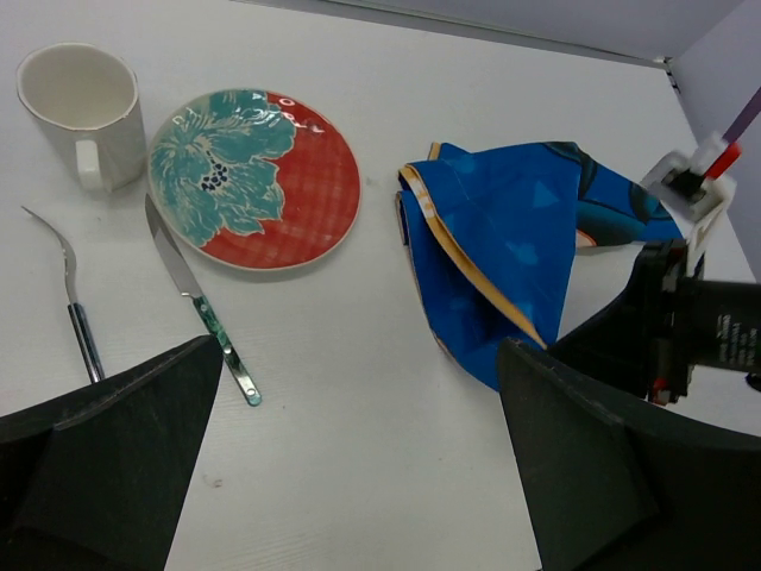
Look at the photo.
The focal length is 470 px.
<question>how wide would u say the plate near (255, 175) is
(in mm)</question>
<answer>213 millimetres</answer>
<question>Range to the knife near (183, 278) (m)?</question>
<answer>0.442 metres</answer>
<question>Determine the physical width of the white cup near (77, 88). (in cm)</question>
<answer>8.2 centimetres</answer>
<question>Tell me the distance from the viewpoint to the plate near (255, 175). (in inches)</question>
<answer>19.3 inches</answer>
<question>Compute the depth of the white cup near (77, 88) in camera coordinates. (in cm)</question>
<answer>38.4 centimetres</answer>
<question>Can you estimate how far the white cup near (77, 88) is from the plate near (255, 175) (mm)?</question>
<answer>169 millimetres</answer>
